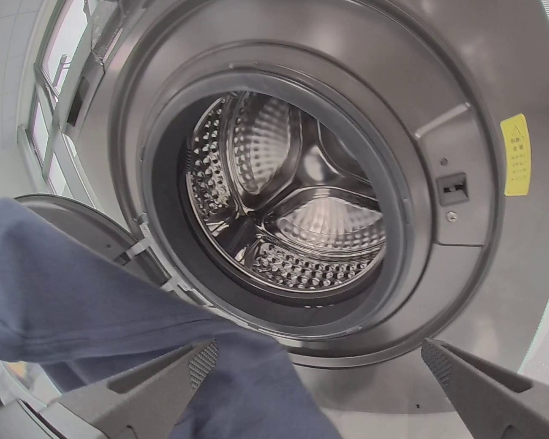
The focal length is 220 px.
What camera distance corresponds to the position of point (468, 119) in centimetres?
9.4

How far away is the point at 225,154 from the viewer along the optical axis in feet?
1.832

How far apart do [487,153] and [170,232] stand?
0.358m

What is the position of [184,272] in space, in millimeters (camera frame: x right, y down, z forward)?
(-140, 79, 327)

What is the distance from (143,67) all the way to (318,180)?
0.370 metres

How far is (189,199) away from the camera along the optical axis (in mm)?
353

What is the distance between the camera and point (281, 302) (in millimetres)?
335

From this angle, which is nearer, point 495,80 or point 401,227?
point 495,80

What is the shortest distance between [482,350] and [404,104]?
0.276 m

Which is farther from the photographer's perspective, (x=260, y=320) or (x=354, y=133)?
(x=260, y=320)

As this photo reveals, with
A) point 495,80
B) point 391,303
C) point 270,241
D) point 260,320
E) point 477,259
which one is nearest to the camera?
point 495,80

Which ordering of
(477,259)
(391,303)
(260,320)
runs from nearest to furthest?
(477,259), (391,303), (260,320)

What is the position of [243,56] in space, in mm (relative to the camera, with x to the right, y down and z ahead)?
(-28, -123, 147)

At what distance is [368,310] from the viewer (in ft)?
0.657

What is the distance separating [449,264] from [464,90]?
0.133 m

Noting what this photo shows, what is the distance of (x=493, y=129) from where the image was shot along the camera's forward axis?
0.283 ft

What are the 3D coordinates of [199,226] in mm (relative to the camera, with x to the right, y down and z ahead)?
(-125, 11, 367)

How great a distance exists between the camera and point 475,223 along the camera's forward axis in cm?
11.8

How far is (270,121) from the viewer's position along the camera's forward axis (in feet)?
1.544

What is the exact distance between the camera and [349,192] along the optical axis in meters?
0.446

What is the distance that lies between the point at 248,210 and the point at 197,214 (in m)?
0.240

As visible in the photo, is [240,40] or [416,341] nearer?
[240,40]

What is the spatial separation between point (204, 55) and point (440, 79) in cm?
17.9
